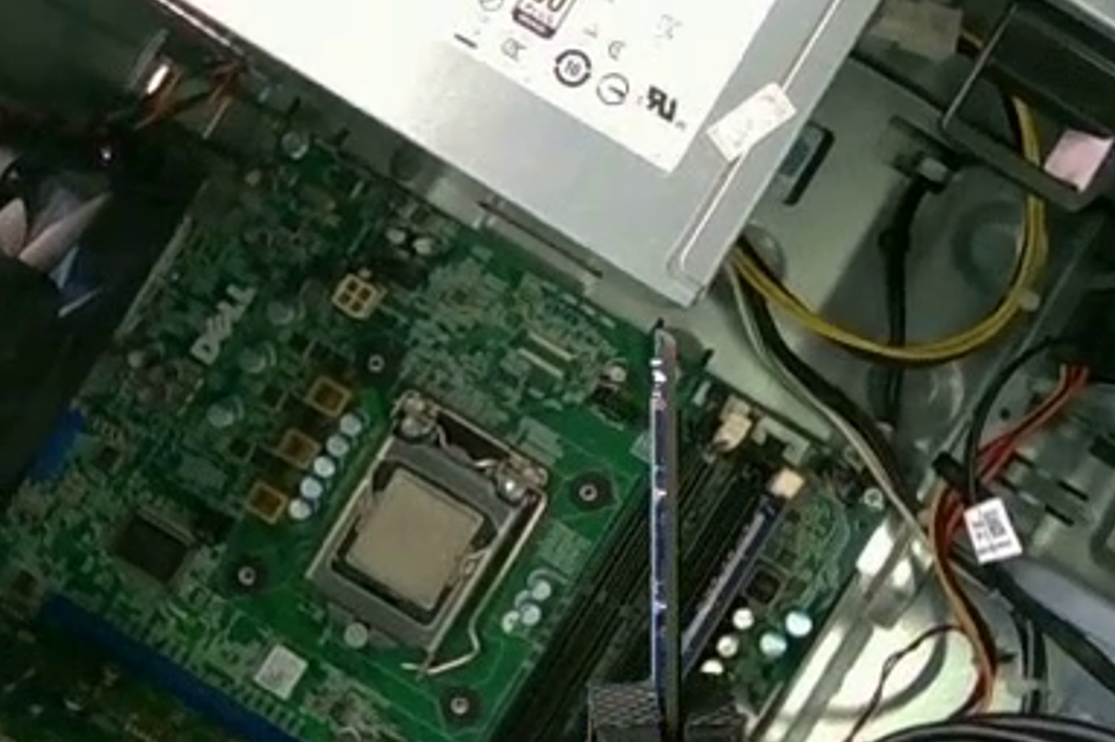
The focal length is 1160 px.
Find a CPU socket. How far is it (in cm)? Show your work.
Pixel: (443, 504)
Opposite edges: (370, 627), (482, 434)
Span in pixels = sqrt((482 - 370)**2 + (627 - 434)**2) = 223 px
Physical span ~ 6.6 cm
Depth = focal length * physical span / span in pixels = 1160 * 6.6 / 223 = 34.3 cm
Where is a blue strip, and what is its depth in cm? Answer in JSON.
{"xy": [141, 661], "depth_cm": 33.7}
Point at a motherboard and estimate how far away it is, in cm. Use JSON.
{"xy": [307, 577], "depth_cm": 34.6}
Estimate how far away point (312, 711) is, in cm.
34.6
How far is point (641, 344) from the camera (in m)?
0.35
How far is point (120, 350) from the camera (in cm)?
34.8
